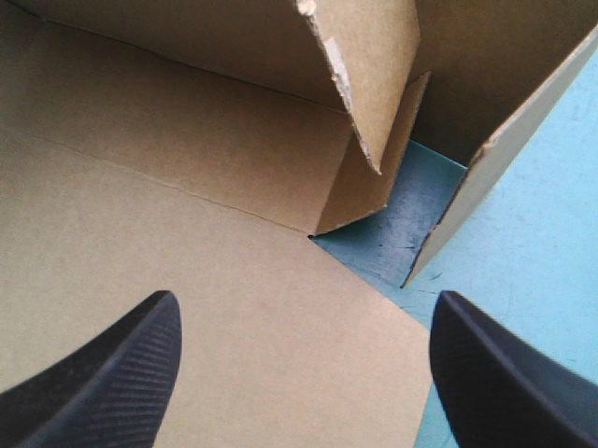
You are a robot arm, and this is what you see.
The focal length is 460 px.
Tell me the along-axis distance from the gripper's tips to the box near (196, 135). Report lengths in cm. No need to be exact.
23 cm

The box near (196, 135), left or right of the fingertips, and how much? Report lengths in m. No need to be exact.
0.08 m left

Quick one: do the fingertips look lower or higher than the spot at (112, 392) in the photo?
higher

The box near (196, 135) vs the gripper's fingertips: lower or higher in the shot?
higher

